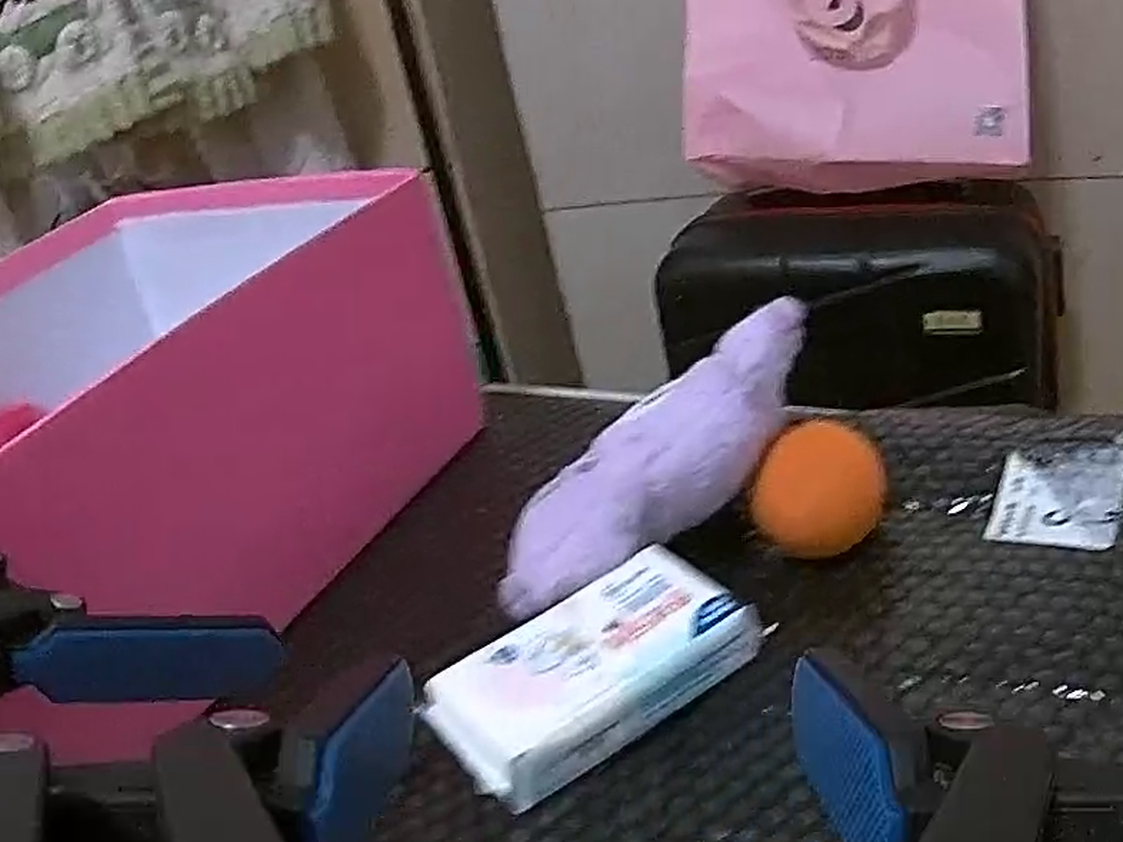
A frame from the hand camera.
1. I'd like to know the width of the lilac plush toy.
3.8 cm
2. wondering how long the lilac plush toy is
10.6 cm
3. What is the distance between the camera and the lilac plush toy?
30.0 cm
